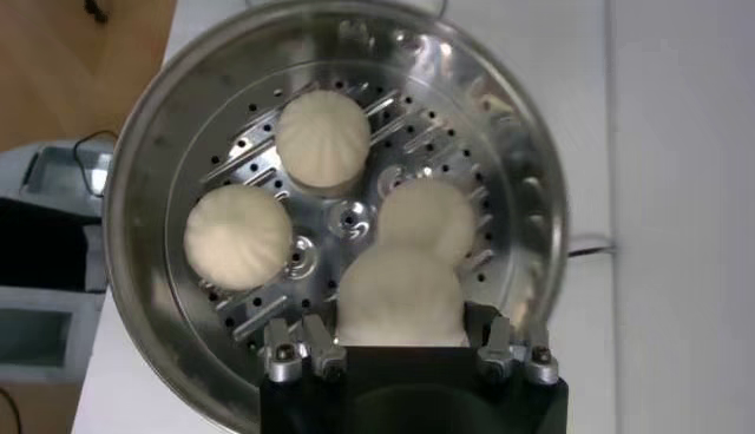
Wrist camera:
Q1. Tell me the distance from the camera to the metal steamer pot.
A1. Approximately 344 mm

